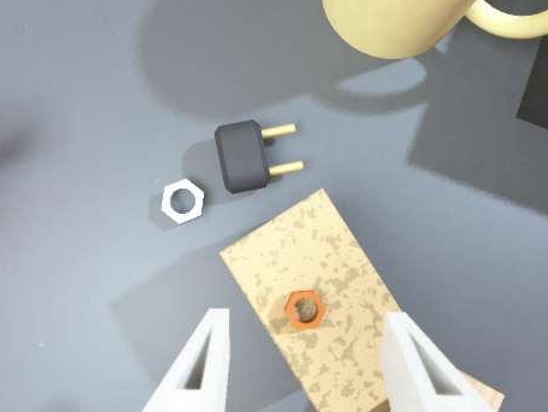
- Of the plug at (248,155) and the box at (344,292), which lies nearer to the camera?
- The box.
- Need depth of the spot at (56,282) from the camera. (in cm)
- 23.8 cm.
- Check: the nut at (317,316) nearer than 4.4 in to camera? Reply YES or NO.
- NO.
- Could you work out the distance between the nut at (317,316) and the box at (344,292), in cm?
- 1.5 cm.
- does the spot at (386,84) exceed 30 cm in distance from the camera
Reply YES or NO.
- NO.
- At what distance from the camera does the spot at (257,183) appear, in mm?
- 227 mm.
